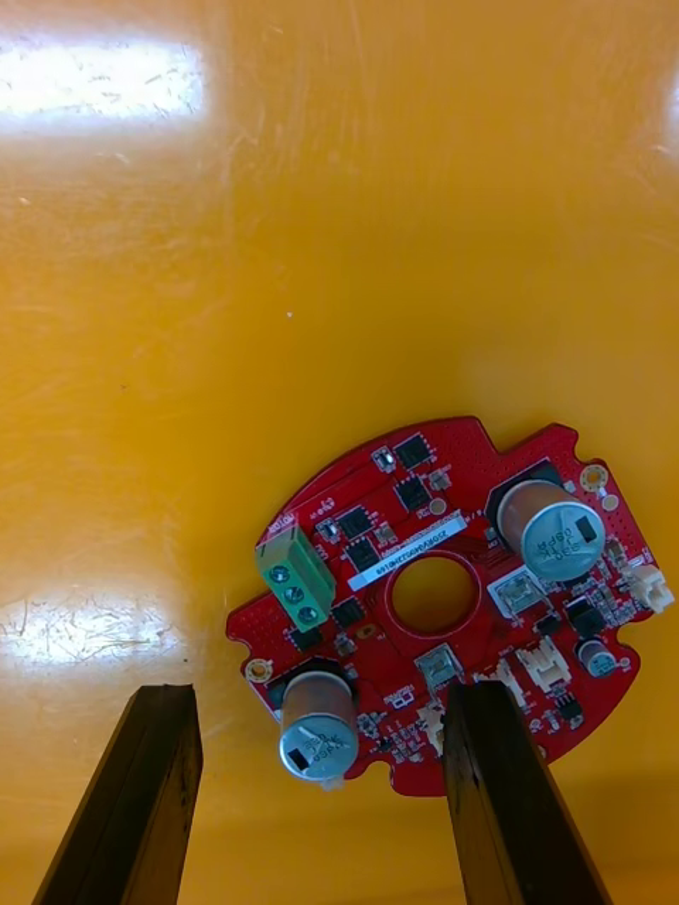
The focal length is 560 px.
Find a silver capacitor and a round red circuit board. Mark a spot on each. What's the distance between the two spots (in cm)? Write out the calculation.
Silver capacitor: at (318, 730), depth ≈ 10.7 cm
Round red circuit board: at (399, 686), depth ≈ 12.4 cm
Offset across the image ≈ 1.8 cm
Depth offset = 12.4 - 10.7 = 1.7 cm
Straight-line distance = √(offset across the image² + depth offset²) = √(1.8² + 1.7²) = 2.5 cm
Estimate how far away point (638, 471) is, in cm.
12.5
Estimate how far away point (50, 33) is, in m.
0.085
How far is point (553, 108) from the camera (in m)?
0.097
